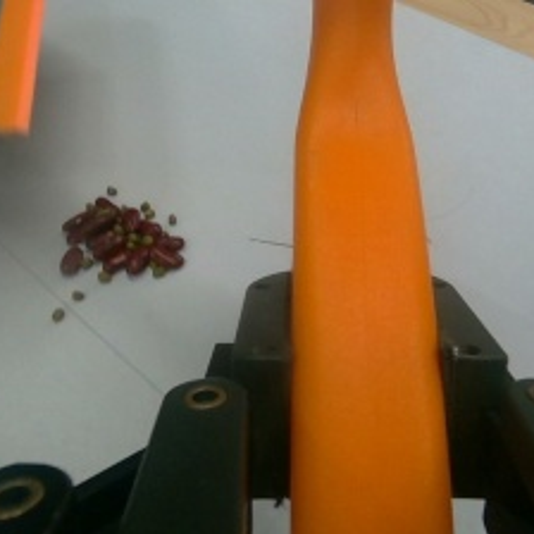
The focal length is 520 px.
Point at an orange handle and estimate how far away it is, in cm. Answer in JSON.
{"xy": [368, 477], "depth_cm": 7.1}
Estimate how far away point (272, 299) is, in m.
0.097
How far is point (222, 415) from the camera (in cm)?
6.7
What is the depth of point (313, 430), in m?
0.075
